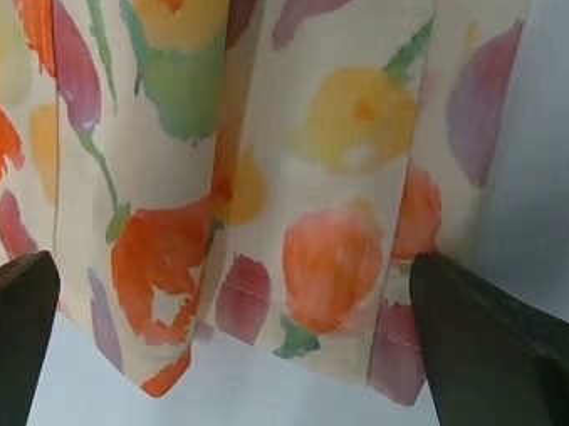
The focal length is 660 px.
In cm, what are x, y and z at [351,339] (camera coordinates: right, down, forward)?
(1.5, 2.9, 15.3)

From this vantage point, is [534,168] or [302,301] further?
[302,301]

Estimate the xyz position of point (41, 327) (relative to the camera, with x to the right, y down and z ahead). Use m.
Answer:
(-0.052, 0.025, 0.140)

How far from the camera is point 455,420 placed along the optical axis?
120mm

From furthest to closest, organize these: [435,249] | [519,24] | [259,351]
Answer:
[259,351]
[435,249]
[519,24]

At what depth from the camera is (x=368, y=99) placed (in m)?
0.128

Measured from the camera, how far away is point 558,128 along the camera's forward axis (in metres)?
0.122

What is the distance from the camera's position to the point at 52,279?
0.489 feet

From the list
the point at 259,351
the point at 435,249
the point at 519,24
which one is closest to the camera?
the point at 519,24

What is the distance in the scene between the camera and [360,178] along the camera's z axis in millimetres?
136

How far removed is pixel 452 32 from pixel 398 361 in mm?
75

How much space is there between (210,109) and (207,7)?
0.022 metres

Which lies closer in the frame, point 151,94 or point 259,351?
point 151,94

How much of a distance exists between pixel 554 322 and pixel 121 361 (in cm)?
11.4

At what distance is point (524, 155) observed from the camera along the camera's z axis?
0.127m

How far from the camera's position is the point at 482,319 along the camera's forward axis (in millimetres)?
105

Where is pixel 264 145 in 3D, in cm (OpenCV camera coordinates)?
(-0.4, -1.5, 14.2)

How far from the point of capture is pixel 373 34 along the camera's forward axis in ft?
0.405

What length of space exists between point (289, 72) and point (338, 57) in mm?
11

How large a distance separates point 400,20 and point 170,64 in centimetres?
4.4

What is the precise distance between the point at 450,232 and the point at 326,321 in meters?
0.037

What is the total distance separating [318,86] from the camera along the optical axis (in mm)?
131

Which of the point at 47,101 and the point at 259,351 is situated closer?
the point at 47,101
